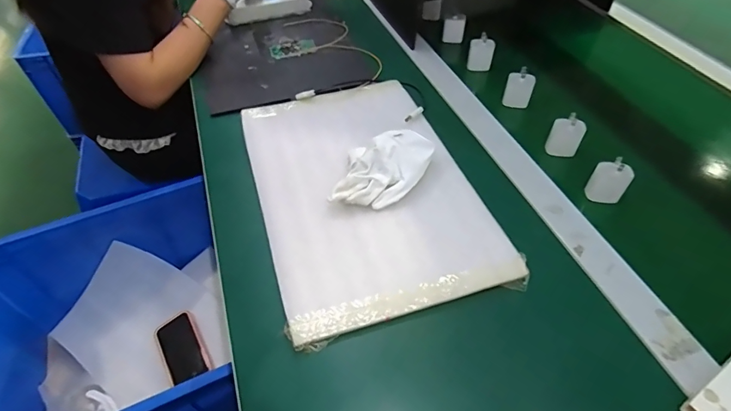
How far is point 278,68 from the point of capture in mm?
776

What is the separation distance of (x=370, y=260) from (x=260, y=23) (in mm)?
635

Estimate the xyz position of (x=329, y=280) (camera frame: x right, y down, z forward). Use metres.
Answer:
(-0.041, 0.085, 0.478)

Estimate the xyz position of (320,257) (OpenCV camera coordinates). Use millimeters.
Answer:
(-53, 61, 495)

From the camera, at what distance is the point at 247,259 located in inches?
19.42

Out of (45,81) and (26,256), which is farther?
(45,81)

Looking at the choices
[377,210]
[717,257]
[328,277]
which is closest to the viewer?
[328,277]

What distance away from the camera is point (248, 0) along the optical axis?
851mm

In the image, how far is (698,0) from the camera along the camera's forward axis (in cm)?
113.1

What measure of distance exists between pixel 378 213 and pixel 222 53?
49.4 centimetres

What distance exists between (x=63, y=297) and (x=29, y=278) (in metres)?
0.077

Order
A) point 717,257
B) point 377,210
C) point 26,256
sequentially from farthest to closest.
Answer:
1. point 26,256
2. point 717,257
3. point 377,210

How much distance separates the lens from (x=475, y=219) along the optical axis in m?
0.518

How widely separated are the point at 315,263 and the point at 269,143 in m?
0.219

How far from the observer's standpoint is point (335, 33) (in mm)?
829

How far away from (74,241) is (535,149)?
862mm

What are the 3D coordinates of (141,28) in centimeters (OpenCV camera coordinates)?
(-37.7, -29.8, 70.4)

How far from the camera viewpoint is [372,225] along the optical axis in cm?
52.7

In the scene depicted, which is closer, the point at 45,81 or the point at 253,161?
the point at 253,161

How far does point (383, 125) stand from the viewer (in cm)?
64.5

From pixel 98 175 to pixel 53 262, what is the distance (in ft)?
0.767

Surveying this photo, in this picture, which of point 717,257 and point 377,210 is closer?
point 377,210

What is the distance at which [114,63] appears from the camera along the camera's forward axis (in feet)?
2.147
